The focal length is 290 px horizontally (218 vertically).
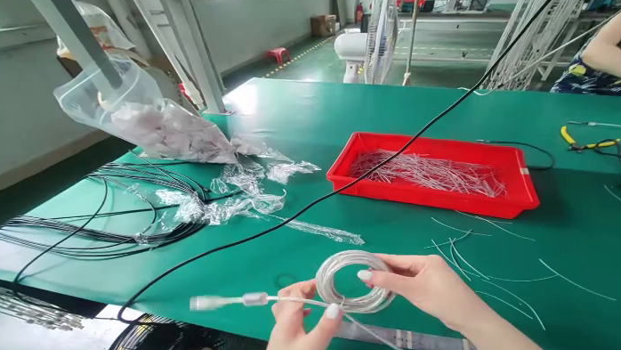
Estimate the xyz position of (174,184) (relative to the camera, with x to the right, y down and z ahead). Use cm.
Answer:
(-29.0, 3.0, 63.2)

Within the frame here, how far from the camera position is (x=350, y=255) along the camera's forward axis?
268 millimetres

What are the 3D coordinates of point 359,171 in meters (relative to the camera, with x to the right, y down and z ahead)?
(0.113, -0.009, 0.653)

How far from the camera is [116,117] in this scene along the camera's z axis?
614 mm

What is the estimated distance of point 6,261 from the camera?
46.0cm

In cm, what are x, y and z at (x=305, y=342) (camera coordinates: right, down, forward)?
(-0.4, 18.8, 21.5)

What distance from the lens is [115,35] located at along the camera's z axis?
2.390 ft

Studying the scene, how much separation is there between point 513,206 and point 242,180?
0.524 m

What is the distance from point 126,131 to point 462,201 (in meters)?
0.661

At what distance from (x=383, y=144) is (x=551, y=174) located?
0.389 meters

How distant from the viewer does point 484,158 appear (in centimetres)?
65.7

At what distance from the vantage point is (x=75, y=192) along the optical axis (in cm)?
61.8

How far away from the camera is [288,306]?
26.2 cm

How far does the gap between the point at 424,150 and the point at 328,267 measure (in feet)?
1.821

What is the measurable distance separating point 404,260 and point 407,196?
0.275 meters

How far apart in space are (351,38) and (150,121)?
3.407ft

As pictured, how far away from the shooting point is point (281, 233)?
1.571 ft

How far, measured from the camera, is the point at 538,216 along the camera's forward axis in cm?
51.4

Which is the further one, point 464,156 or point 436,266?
point 464,156
